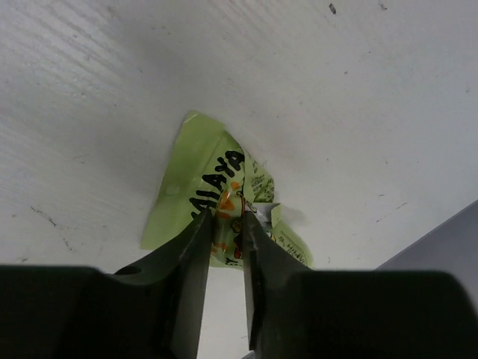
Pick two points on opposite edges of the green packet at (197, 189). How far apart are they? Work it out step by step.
Actual size ≈ 4.4 cm
Opposite edges: (163, 178), (247, 207)
Apparent size = √((247 − 163)² + (207 − 178)²) = 89 px
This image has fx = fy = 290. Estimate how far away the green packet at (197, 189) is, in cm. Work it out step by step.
Distance = focal length × actual size ÷ apparent size = 290 × 4.4 ÷ 89 = 14.3 cm
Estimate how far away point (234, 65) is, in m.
0.116
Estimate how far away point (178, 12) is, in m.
0.100
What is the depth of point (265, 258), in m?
0.085
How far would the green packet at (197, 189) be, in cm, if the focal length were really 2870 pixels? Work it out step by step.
Distance = focal length × actual size ÷ apparent size = 2870 × 4.4 ÷ 89 = 141.9 cm
